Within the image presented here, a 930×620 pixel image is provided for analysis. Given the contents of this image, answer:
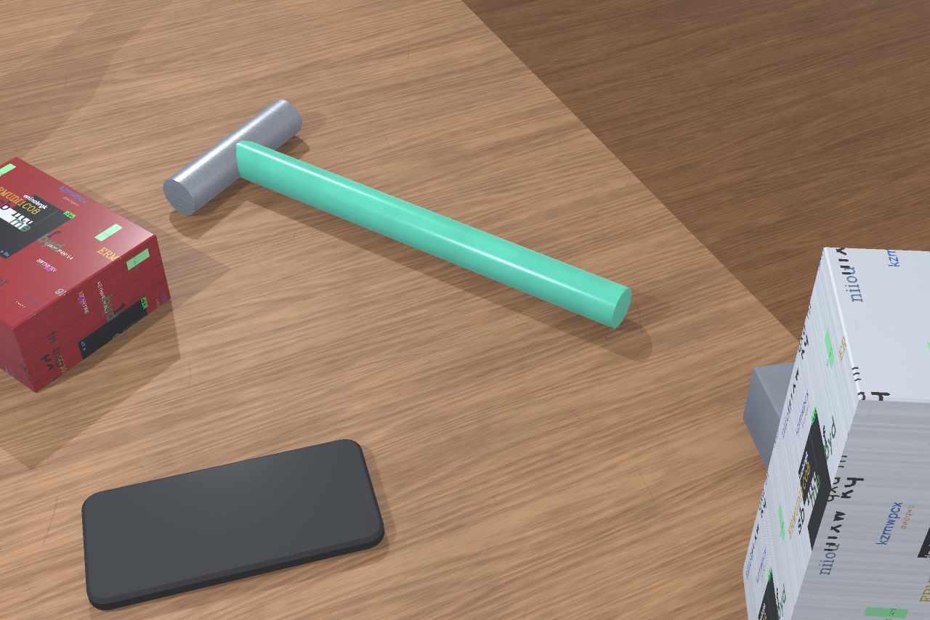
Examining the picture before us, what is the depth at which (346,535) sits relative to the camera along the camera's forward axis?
572 millimetres

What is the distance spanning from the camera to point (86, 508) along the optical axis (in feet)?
1.92

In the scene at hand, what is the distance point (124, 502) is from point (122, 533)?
19 millimetres

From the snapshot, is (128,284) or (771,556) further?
(128,284)

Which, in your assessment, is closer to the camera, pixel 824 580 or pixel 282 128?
pixel 824 580

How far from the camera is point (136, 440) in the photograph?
629 millimetres

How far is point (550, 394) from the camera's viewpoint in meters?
0.65

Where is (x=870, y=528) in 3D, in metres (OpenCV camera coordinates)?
(0.142, 0.076, 0.417)

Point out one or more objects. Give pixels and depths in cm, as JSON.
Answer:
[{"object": "hammer", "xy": [386, 215], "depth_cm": 73.4}, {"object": "phone", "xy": [227, 523], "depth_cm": 57.8}]

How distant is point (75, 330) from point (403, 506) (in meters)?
0.21

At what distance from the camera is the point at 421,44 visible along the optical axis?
0.93 metres

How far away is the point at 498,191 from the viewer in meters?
0.79

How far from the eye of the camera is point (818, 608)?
0.45m

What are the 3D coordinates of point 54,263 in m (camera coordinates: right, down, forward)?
(-0.226, -0.025, 0.659)

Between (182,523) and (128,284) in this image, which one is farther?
(128,284)

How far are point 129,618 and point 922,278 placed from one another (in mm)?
373

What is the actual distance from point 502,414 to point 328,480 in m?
0.10

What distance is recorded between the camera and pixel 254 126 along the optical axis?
80.0cm
